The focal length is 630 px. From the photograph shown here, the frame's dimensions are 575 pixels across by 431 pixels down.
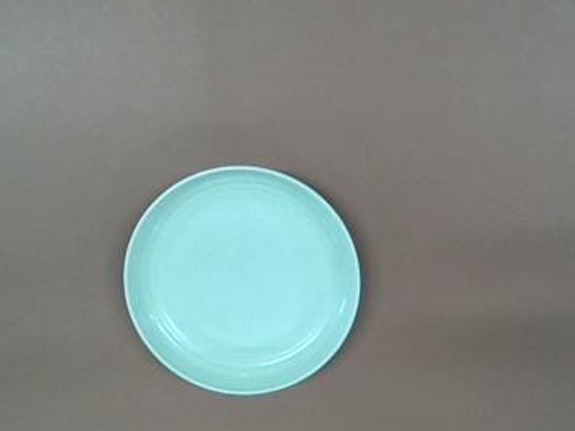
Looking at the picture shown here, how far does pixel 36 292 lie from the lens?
1.859 feet

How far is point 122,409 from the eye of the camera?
0.580 m

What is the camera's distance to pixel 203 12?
517 mm

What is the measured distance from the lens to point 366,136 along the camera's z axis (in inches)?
20.61

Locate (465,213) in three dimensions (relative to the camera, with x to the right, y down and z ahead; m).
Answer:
(0.151, -0.002, 0.528)

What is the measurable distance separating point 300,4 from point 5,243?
0.329 metres

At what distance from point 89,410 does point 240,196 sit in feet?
0.819

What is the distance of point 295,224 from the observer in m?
0.533

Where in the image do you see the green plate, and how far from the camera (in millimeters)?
(242,279), 546 millimeters

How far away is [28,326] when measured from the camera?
0.573 meters

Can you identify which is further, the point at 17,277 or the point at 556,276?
the point at 17,277

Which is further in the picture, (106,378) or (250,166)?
(106,378)

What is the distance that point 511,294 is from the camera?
0.536 m

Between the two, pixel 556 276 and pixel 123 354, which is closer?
pixel 556 276

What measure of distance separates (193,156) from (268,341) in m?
0.173

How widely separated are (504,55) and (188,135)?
0.268 metres

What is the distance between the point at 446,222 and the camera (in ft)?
1.740

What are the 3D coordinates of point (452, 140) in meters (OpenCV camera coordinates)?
(0.138, -0.063, 0.519)
